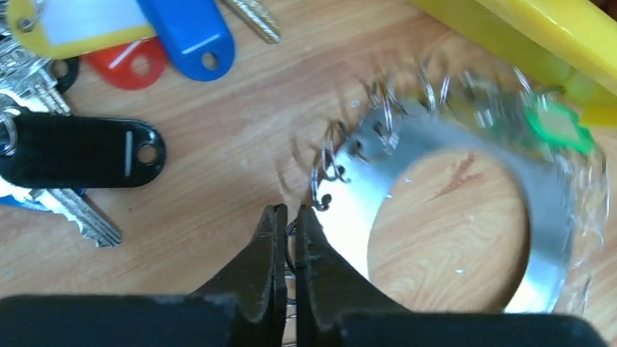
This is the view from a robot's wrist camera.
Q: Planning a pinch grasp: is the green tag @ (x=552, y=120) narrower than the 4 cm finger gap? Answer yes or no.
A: Yes
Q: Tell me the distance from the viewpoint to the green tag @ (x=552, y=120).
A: 19.1 cm
